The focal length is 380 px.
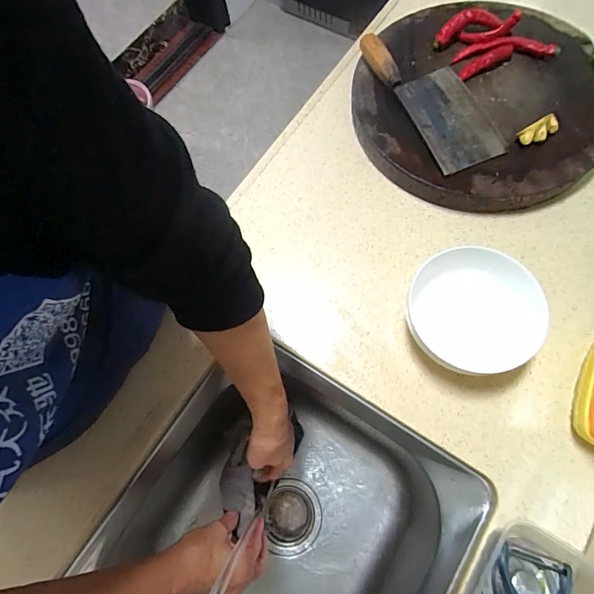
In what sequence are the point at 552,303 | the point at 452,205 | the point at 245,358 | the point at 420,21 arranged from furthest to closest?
1. the point at 420,21
2. the point at 452,205
3. the point at 552,303
4. the point at 245,358

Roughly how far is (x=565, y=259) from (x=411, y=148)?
26.0 cm

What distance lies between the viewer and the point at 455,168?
51.4 centimetres

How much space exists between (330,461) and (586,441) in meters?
0.361

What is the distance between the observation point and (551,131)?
0.512m

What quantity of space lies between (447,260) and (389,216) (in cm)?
13.7

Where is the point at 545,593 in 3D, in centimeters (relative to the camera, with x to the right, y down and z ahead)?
(24.7, 29.4, 36.3)

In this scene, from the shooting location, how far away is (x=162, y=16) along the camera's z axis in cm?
212.8

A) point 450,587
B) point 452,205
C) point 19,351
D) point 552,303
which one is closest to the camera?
point 19,351

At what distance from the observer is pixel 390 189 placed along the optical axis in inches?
22.10

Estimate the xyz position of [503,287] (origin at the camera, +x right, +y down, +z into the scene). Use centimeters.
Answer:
(22.9, -1.1, 41.1)

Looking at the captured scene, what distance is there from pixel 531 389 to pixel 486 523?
0.163 meters

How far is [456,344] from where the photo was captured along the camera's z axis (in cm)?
40.7

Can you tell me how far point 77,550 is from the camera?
42.8cm

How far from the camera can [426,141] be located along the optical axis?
526mm

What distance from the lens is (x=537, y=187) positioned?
0.500 meters

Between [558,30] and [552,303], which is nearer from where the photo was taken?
[552,303]

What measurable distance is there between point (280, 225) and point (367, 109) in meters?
0.223

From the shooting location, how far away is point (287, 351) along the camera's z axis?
1.623 ft

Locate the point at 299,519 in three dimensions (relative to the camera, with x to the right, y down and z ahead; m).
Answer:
(0.005, 0.383, 0.642)

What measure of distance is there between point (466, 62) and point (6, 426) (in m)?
0.688

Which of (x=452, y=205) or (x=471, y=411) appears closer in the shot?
(x=471, y=411)
